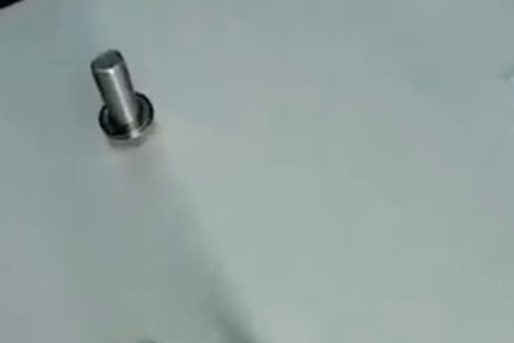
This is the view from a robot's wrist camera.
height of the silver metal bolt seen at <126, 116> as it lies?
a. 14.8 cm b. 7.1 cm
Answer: b
